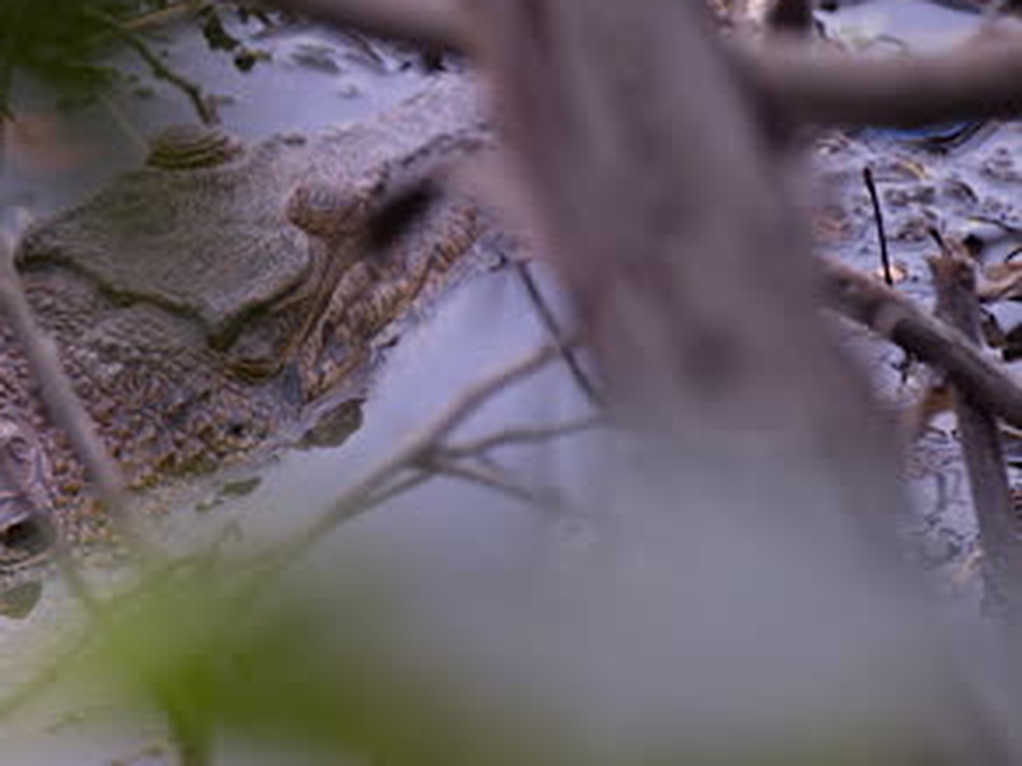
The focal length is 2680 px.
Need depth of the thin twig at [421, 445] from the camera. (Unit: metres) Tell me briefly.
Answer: About 1.44 metres.
